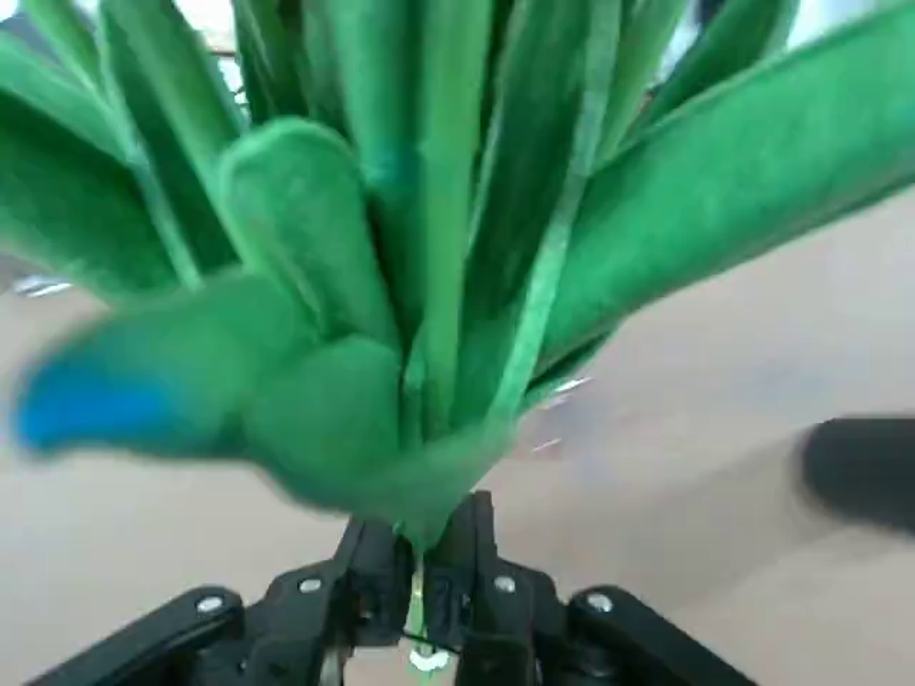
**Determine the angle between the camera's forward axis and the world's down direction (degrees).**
10°

